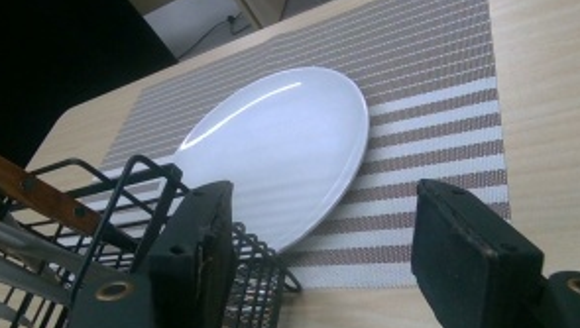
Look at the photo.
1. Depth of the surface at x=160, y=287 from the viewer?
About 71 mm
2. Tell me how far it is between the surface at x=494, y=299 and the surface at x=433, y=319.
About 165 mm
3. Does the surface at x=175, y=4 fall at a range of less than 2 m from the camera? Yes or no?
No
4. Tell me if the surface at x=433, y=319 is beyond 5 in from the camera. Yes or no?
Yes
